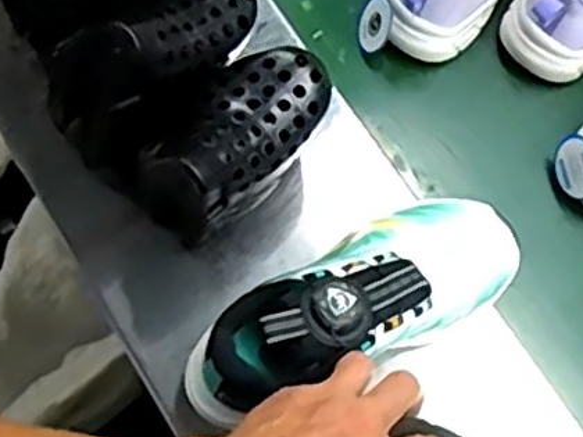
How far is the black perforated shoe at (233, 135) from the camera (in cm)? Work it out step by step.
Opposite edges: (309, 51), (163, 226)
True span parallel to the image plane ≈ 15.3 cm
Apparent span = √((309 − 163)² + (226 − 51)²) = 228 px
Focal length ≈ 870 px
Distance = focal length × true span ÷ apparent span = 870 × 15.3 ÷ 228 = 58.4 cm
